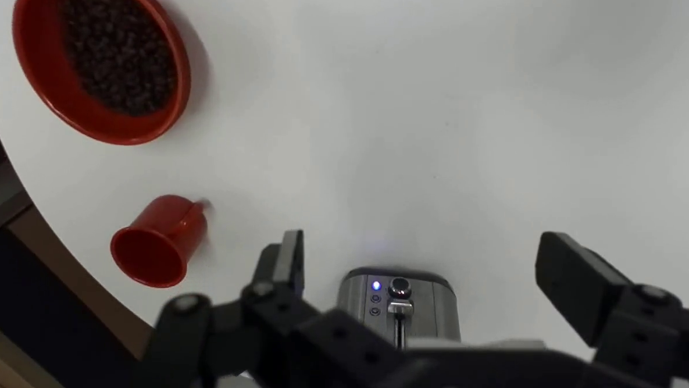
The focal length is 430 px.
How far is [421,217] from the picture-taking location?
0.496 meters

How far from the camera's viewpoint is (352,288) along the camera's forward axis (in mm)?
510

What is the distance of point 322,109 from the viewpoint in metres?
0.440

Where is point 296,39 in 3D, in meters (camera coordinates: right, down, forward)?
(-0.045, -0.146, 0.406)

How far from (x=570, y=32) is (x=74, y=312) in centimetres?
103.5

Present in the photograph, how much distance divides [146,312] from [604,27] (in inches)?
27.19

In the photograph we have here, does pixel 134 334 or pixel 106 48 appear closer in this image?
pixel 106 48

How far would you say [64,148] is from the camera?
0.512 metres

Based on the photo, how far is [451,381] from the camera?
7.8 cm

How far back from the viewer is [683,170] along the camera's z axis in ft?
1.392

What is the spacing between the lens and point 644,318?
10.0 centimetres

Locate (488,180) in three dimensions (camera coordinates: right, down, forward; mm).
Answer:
(153, -14, 458)

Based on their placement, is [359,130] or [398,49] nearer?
[398,49]

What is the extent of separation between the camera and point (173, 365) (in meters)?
0.087

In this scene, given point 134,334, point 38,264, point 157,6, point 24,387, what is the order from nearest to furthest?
point 157,6
point 24,387
point 38,264
point 134,334

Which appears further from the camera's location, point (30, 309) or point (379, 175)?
point (30, 309)

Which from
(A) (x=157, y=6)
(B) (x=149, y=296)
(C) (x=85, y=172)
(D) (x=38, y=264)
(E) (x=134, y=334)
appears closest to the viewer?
(A) (x=157, y=6)

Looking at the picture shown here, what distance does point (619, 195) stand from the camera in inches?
17.57

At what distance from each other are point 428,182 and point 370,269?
148 mm

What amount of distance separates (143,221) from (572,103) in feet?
1.528

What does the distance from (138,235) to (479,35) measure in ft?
1.451

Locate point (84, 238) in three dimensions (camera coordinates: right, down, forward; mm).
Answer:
(-364, 62, 593)

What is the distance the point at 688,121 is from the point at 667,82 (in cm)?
4.7
